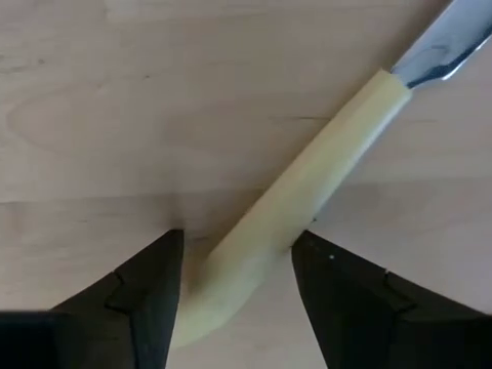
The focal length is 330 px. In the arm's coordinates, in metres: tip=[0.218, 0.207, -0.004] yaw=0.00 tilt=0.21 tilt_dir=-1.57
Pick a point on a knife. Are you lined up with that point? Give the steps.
Knife: at (235, 268)
Spot straight below the gripper: (235, 244)
Offset right in the picture ≈ 0.000 m
Offset up in the picture ≈ -0.003 m
Picture right, in the arm's axes = (cos(yaw), sin(yaw)) = (cos(0.00), sin(0.00)) = (1.000, 0.000)
Picture up, in the arm's axes = (-sin(yaw), cos(yaw)) = (0.000, 1.000)
Move = offset right × picture right + offset up × picture up = 0.000 × (1.000, 0.000) + (-0.003) × (0.000, 1.000) = (0.000, -0.003) m
New position = tip + move = (0.218, 0.207) + (0.000, -0.003) = (0.218, 0.204) m
Distance to move = √(0.000² + (-0.003)²) = 0.003 m
Lined up (within 0.02 m)? 0.003 < 0.02, so yes
